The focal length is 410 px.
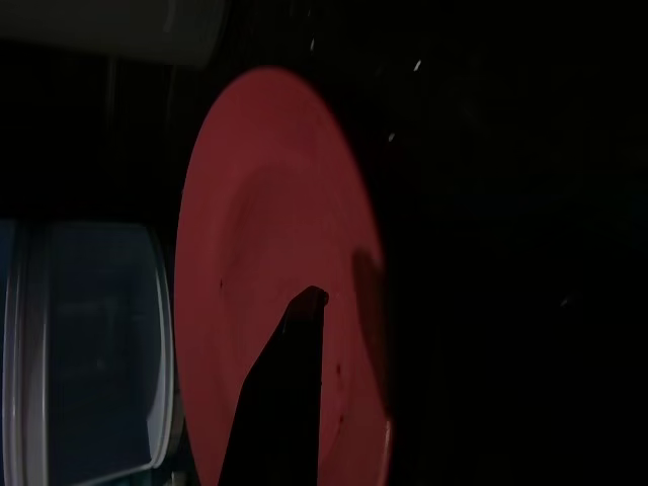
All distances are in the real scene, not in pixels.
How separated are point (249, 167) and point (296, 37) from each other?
0.063m

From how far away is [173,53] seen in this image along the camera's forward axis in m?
0.271

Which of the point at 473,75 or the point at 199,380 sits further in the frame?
the point at 199,380

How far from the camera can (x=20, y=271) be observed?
29.9 centimetres

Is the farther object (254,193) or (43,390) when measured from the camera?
(43,390)

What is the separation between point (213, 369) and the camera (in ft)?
0.830

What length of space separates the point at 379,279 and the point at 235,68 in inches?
7.70

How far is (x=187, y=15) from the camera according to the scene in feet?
0.804

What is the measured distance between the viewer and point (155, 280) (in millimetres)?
348

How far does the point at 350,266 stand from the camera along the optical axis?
11.9cm

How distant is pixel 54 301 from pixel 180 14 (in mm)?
223

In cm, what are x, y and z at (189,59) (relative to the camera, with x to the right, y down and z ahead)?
(-9.3, -12.4, 27.9)

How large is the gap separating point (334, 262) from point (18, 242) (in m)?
0.291

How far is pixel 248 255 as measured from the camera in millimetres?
216

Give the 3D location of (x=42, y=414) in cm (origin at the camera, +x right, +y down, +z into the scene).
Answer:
(-19.6, 11.8, 28.3)

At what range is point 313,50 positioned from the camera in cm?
17.5

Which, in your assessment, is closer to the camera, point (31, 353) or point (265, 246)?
point (265, 246)

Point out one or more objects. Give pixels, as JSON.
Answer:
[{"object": "pale box", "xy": [86, 344]}]
